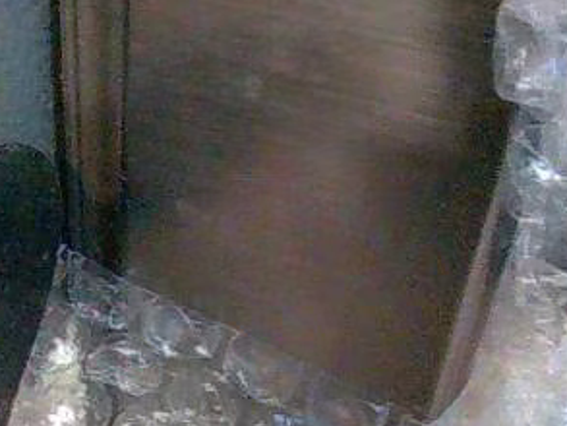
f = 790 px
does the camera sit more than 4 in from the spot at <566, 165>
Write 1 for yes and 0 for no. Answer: 0
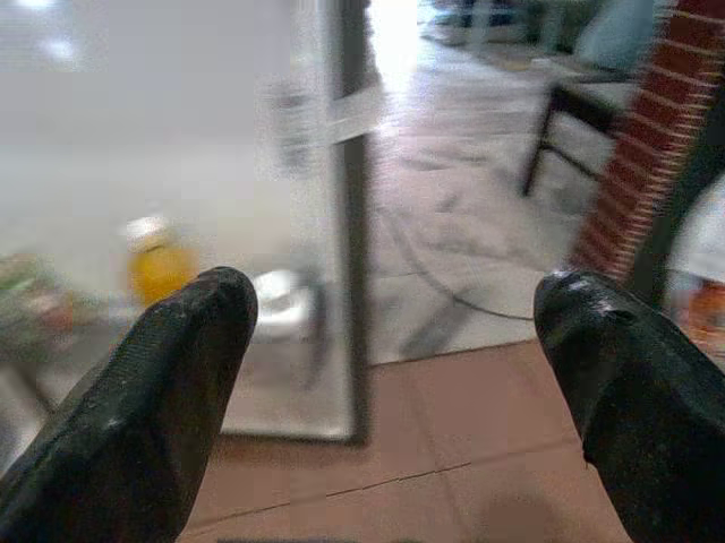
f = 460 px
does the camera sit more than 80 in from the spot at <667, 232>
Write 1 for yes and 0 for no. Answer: 0
